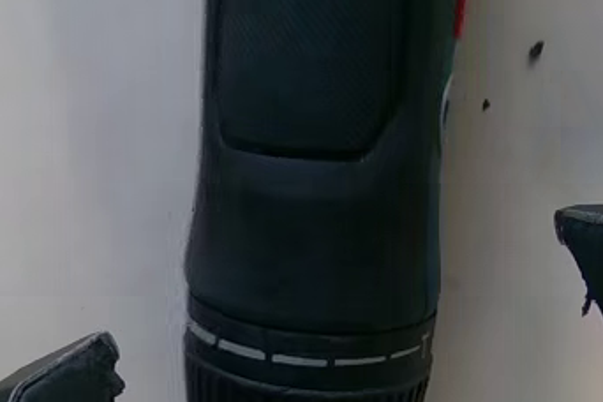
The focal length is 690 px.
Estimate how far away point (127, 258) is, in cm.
15.5
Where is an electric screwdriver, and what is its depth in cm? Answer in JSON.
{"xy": [332, 110], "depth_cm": 9.5}
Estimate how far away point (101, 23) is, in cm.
13.8
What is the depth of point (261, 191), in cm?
10.1
